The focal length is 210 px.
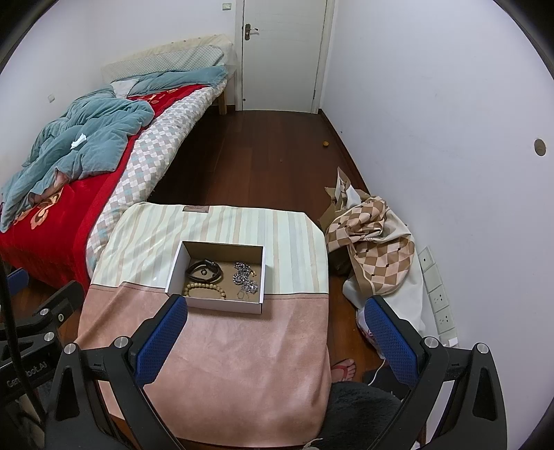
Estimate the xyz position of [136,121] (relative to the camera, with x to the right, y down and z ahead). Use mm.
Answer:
(-634, -516, 717)

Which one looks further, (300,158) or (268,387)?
(300,158)

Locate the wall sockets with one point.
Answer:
(436,294)

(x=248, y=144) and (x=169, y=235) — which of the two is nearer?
(x=169, y=235)

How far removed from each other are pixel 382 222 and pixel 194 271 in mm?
722

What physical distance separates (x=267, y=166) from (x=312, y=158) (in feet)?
1.229

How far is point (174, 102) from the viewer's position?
1.061 metres

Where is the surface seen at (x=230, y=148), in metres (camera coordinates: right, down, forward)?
(-0.360, -0.682, 1.566)

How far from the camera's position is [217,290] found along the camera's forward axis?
429 millimetres

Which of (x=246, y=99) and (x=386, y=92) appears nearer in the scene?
(x=386, y=92)

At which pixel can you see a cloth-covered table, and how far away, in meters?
(235,363), 0.342 meters

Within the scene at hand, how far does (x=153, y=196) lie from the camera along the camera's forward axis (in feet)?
3.923

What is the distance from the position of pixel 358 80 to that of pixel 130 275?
65.85 inches

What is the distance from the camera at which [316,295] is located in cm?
43.9

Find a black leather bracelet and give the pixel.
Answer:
[203, 270]

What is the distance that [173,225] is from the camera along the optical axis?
518 mm

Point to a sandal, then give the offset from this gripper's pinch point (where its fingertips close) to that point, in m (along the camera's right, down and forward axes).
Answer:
[343, 369], offset (0.257, 0.478, 0.544)

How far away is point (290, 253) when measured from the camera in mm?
497

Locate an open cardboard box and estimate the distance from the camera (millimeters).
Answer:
[177, 267], 391 millimeters

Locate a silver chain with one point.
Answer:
[245, 279]

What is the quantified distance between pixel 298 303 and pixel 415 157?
0.814 m

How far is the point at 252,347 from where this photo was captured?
14.39 inches

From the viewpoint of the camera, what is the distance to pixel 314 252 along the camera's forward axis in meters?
0.499
